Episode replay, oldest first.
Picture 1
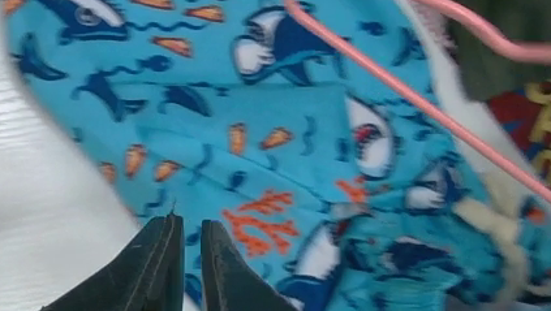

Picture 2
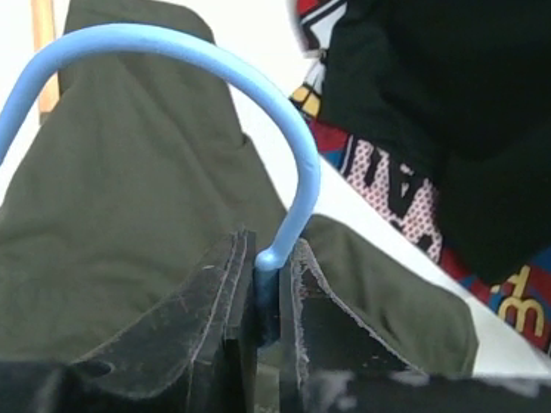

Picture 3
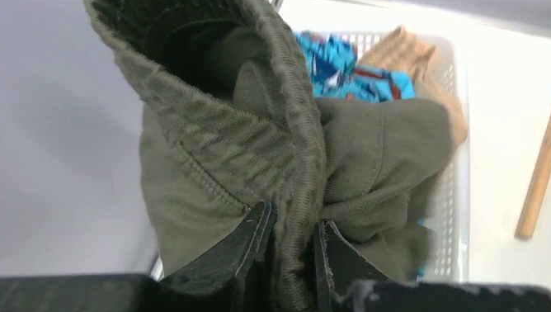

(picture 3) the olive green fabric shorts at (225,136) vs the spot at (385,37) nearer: The olive green fabric shorts at (225,136)
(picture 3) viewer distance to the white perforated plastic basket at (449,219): 14 inches
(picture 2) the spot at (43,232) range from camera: 15 inches
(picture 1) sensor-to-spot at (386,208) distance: 14 inches
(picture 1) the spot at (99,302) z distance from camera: 3 inches
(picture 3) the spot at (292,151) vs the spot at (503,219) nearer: The spot at (292,151)
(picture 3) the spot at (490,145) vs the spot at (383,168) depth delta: 13 inches
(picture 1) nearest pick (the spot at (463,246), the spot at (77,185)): The spot at (77,185)
